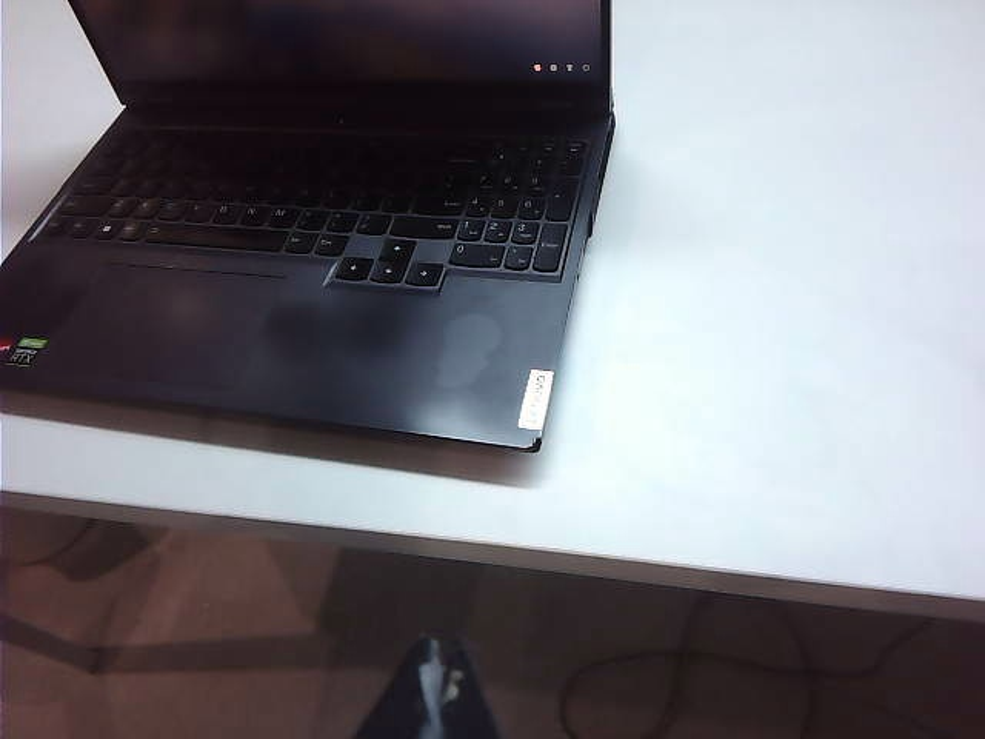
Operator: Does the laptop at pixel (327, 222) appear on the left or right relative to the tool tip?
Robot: left
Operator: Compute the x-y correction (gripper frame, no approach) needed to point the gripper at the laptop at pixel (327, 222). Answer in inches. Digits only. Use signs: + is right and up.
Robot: (-4.0, -2.5)
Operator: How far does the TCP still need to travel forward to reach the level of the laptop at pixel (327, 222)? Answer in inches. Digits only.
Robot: 13.2
